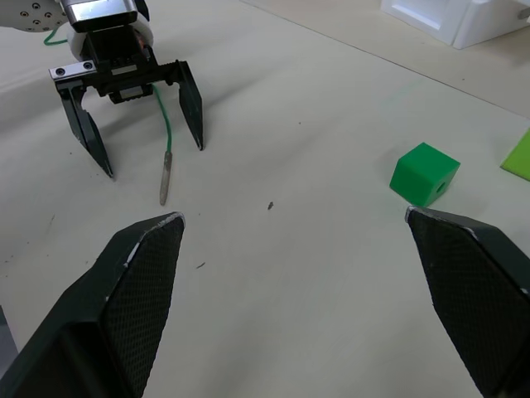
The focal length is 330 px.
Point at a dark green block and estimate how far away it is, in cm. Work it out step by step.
Position in the image: (424, 173)
Edge pixels: (407, 200), (436, 150)
Apparent size = √((436 − 407)² + (200 − 150)²) = 58 px
Physical size ≈ 4.1 cm
Distance = focal length × physical size ÷ apparent size = 330 × 4.1 ÷ 58 = 23.3 cm
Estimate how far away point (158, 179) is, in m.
0.261
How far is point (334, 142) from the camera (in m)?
0.278
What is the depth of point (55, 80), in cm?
24.4
